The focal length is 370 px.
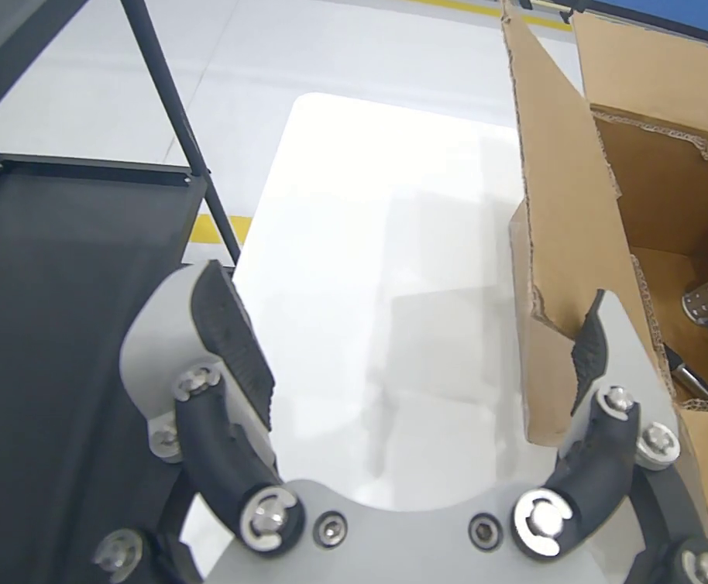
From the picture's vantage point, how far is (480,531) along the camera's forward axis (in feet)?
0.197

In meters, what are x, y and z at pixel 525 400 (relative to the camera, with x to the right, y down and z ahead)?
(0.149, 0.095, 0.310)

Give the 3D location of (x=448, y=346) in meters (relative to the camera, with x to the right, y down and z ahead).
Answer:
(0.087, 0.050, 0.334)

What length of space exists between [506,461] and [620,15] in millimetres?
2723

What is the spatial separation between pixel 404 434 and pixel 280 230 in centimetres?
22.5

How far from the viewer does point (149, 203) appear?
0.630 meters

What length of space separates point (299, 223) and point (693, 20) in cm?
291.4

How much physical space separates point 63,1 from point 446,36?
1.809 meters

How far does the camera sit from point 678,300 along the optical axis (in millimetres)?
356

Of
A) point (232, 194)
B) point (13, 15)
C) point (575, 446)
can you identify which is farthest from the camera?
point (232, 194)

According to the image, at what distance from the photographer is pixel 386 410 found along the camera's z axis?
1.008 ft

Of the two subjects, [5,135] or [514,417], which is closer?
[514,417]

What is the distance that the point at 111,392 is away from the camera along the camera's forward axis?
50.0 centimetres

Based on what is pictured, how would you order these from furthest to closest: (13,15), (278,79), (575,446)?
(278,79), (13,15), (575,446)

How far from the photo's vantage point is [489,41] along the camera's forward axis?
1675 mm

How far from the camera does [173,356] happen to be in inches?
3.25

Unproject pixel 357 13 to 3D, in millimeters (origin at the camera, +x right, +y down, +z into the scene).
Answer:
(5, -1338, 1687)

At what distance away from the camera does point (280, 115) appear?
4.357ft

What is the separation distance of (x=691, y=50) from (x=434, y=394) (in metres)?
0.412

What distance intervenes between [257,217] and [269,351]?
14.2 cm

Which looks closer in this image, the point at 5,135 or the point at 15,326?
the point at 15,326

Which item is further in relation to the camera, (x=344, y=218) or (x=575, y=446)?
(x=344, y=218)

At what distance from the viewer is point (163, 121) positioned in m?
1.269
